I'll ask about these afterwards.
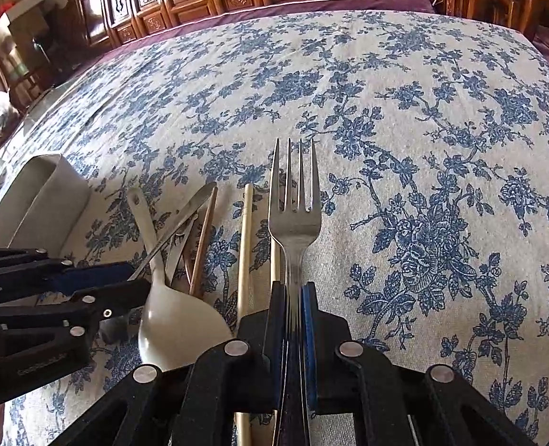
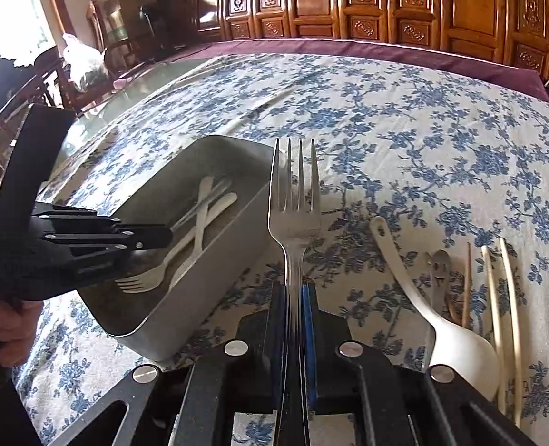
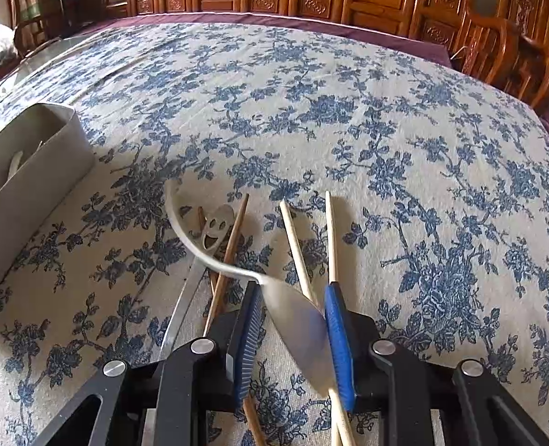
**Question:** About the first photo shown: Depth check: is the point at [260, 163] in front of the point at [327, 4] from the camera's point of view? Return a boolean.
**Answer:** true

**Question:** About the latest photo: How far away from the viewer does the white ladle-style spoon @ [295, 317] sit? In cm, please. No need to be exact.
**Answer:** 12

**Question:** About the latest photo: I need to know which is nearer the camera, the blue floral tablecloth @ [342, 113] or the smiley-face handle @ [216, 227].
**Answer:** smiley-face handle

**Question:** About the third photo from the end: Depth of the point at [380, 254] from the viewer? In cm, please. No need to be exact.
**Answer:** 16

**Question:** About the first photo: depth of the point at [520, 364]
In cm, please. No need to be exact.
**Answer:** 10

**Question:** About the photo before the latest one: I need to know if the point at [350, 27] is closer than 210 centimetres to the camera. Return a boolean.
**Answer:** true

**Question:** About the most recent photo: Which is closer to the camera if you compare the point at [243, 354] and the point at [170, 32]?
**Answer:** point at [243, 354]

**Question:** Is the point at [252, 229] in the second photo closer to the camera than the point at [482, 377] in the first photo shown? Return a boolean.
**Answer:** false

